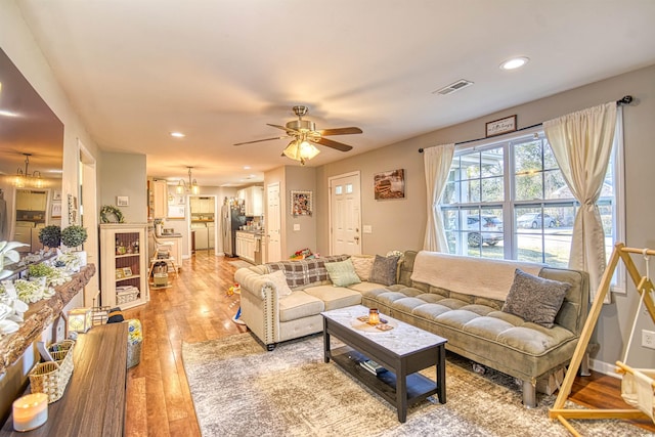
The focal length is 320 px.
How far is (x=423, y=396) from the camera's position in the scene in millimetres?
2213

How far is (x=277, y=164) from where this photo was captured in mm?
6398

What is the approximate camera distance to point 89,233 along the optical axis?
407 centimetres

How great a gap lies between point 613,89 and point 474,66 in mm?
1281

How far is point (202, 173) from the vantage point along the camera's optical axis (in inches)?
298

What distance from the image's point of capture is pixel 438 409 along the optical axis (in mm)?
2217

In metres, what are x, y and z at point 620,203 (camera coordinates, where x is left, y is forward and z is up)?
(-2.37, 2.59, 0.12)

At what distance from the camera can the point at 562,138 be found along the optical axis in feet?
9.43

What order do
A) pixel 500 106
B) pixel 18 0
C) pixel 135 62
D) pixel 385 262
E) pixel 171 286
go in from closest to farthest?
pixel 18 0, pixel 135 62, pixel 500 106, pixel 385 262, pixel 171 286

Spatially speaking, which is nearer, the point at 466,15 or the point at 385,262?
the point at 466,15

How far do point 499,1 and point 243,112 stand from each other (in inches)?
91.7

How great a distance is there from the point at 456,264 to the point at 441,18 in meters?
2.45

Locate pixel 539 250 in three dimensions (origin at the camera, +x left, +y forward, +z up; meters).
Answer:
(-2.13, 3.20, -0.32)

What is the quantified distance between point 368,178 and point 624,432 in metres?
4.11

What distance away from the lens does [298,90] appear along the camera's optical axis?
107 inches

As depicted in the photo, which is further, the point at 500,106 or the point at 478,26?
the point at 500,106

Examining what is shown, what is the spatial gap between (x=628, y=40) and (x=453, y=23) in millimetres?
1242

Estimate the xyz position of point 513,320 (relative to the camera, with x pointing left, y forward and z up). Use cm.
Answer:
(-153, 263, -84)

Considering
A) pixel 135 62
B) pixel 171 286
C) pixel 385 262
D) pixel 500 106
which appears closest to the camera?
pixel 135 62

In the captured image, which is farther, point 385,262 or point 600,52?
point 385,262

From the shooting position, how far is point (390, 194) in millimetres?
4879

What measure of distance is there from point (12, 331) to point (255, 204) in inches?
326

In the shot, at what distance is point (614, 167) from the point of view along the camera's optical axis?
264 cm
